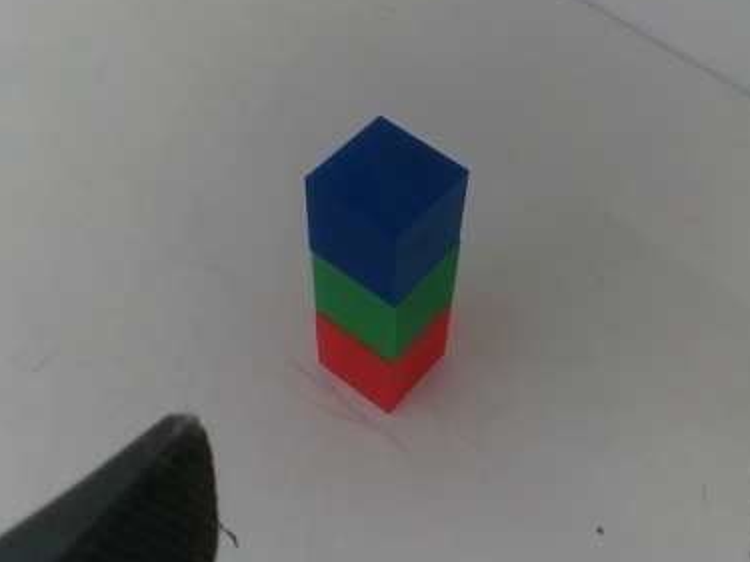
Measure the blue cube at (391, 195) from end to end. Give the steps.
Physical size ≈ 6.6 cm
Edges: (341, 268), (426, 145)
Size in pixels = √((426 − 341)² + (268 − 145)²) = 150 px
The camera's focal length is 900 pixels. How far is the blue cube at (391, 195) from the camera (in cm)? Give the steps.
Depth = focal length × physical size / size in pixels = 900 × 6.6 / 150 = 39.6 cm
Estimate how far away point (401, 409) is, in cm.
47.4
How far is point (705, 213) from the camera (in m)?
0.581
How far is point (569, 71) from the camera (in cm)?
65.4
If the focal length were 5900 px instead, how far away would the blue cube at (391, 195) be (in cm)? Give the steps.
Depth = focal length × physical size / size in pixels = 5900 × 6.6 / 150 = 259.6 cm
